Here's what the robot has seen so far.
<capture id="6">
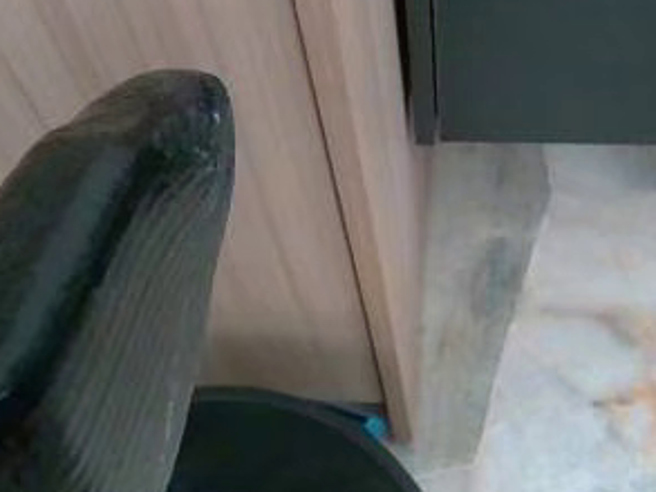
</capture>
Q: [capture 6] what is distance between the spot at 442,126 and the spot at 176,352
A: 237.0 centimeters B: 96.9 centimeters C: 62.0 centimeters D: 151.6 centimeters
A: C: 62.0 centimeters
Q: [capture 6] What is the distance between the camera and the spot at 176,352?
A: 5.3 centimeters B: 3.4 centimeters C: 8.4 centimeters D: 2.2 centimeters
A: C: 8.4 centimeters
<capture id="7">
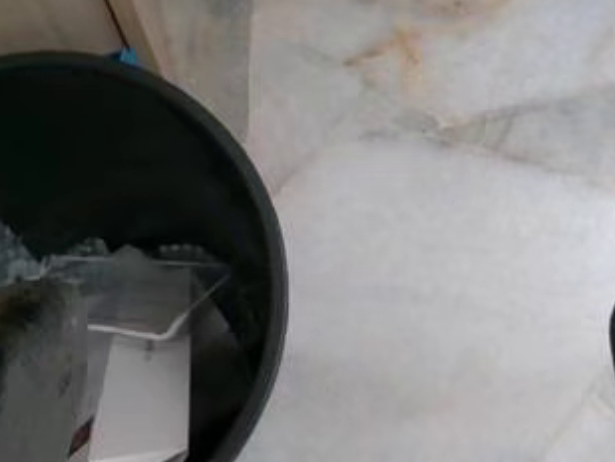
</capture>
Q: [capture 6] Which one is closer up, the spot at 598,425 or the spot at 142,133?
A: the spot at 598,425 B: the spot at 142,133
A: B: the spot at 142,133
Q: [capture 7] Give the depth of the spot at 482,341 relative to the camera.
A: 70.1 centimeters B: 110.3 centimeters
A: A: 70.1 centimeters
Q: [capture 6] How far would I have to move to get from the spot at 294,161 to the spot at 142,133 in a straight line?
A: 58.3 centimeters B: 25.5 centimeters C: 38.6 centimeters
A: C: 38.6 centimeters
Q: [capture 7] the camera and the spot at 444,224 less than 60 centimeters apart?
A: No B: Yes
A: A: No
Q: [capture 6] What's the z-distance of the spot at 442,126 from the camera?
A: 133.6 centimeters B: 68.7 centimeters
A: B: 68.7 centimeters
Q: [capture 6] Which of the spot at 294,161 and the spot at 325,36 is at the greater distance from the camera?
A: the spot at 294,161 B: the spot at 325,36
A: A: the spot at 294,161
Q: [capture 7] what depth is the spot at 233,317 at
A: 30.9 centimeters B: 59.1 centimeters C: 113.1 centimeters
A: B: 59.1 centimeters
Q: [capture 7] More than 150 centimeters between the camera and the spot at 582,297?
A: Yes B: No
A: B: No
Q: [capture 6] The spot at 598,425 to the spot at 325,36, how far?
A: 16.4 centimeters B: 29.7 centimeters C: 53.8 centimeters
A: C: 53.8 centimeters
